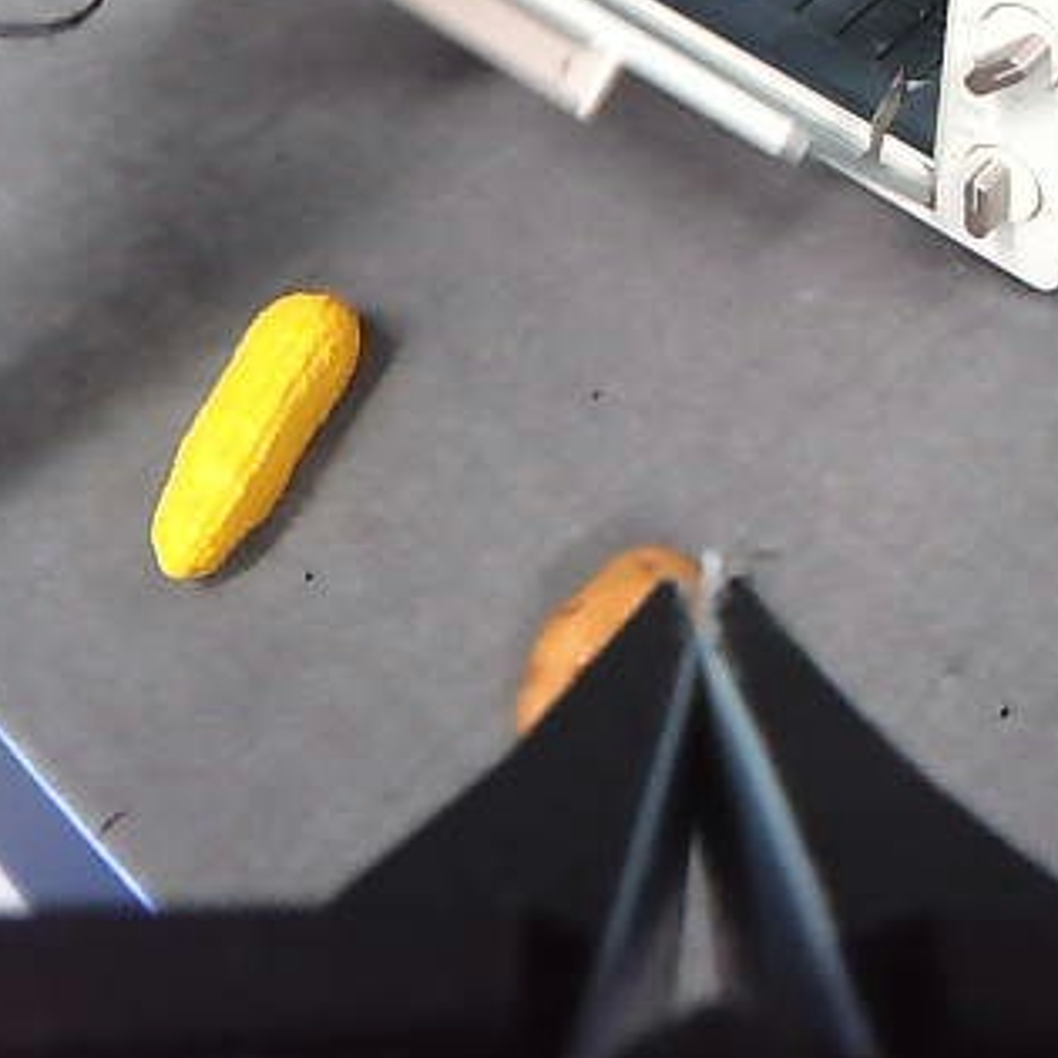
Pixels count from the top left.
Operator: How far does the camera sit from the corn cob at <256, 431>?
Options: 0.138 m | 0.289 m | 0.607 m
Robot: 0.607 m
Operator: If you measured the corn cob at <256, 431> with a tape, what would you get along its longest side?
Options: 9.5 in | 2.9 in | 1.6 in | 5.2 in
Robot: 5.2 in
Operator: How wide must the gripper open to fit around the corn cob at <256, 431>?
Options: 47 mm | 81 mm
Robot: 47 mm
